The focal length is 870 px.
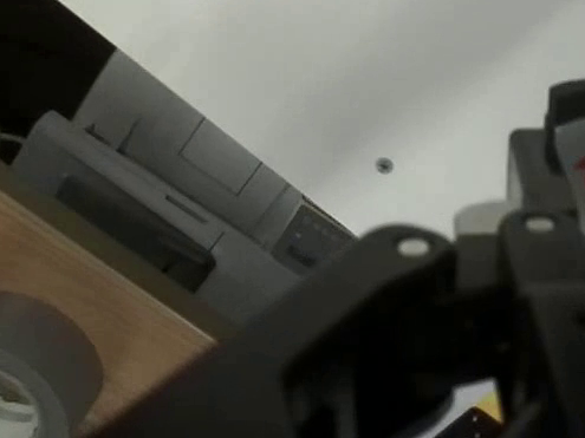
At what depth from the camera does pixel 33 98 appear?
1408mm

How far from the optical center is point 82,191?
112.5 centimetres

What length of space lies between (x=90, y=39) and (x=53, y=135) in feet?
0.867

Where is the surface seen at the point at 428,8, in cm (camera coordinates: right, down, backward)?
(5.3, -8.3, -33.5)

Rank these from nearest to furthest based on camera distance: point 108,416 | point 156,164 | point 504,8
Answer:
point 504,8 → point 108,416 → point 156,164

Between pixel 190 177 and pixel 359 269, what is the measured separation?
1074mm

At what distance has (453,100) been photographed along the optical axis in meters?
0.354

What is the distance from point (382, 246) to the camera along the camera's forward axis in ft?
0.388

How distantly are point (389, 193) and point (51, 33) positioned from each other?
41.94 inches

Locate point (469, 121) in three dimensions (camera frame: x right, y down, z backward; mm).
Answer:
(74, -41, -357)

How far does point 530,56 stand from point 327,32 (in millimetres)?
83

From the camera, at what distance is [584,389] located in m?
0.083

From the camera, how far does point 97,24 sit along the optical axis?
1.247 ft

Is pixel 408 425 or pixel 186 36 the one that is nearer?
pixel 408 425

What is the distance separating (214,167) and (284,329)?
3.516 ft

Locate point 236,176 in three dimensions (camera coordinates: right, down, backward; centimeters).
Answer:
(-7.0, -5.7, -116.6)

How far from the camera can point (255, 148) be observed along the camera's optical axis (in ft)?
1.285

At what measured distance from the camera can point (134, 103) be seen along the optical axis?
1.167 m

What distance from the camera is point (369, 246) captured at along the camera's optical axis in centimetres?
11.9

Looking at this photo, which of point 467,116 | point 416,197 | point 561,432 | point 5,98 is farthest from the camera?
point 5,98

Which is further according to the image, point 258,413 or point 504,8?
point 504,8

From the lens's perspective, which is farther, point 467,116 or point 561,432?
point 467,116

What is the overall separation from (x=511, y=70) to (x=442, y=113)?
1.39 inches
